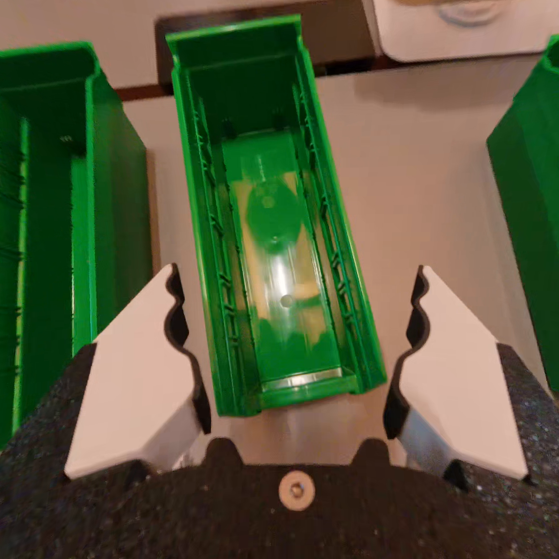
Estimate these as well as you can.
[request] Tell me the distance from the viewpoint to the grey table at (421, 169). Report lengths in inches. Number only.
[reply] 12.2
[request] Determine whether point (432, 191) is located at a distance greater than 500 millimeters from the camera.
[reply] no
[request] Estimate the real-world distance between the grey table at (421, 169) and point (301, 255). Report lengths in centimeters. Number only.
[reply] 16.2
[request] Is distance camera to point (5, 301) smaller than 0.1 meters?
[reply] no
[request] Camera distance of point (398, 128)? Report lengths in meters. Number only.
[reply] 0.322
